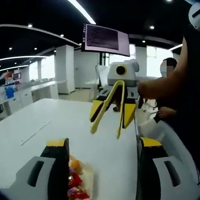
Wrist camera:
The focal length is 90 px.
farther one between the white worktop at x=50, y=137 and the spot at x=106, y=124 - The spot at x=106, y=124.
farther one between the spot at x=150, y=61 and the spot at x=108, y=124 - The spot at x=150, y=61.
farther one between the spot at x=97, y=61 and the spot at x=75, y=104 - The spot at x=97, y=61.
